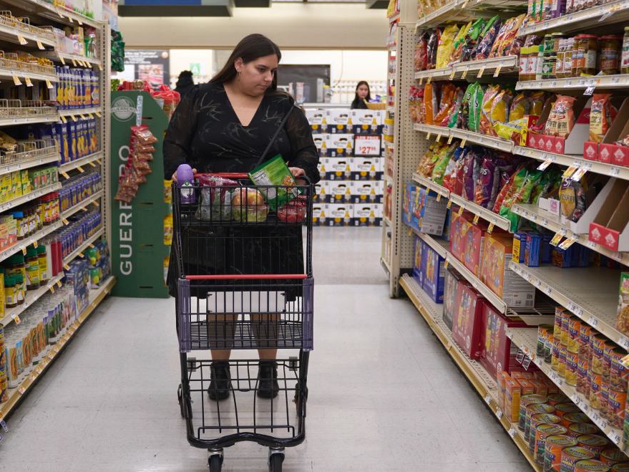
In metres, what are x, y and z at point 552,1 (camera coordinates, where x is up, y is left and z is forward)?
(0.93, -0.94, 3.35)

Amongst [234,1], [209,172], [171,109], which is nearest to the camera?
[209,172]

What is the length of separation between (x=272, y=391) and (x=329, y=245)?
5356mm

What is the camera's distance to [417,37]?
6233 millimetres

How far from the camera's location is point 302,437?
340 centimetres

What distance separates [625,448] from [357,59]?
13012mm

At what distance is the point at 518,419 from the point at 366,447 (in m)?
0.68

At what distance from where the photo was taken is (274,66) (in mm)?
3753

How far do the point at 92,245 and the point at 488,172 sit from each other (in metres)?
3.06

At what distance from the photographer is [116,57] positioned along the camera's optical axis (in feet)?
22.8

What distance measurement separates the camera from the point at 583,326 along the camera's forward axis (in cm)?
308

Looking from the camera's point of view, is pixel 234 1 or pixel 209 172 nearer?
pixel 209 172

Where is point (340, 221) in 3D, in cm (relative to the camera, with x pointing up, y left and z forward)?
(18, -33, 1068)

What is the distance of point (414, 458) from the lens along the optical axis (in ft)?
12.1

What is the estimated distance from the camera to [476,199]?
14.9ft

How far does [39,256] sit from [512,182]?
8.31 ft

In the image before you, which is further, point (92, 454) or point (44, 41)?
point (44, 41)

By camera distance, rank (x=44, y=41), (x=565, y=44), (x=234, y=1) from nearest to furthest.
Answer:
1. (x=565, y=44)
2. (x=44, y=41)
3. (x=234, y=1)

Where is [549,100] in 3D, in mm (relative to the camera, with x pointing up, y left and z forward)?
(588, -1021, 3671)

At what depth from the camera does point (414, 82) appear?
633cm

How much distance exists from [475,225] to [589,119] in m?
1.51

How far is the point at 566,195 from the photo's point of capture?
3.22 m

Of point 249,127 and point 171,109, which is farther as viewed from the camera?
point 171,109
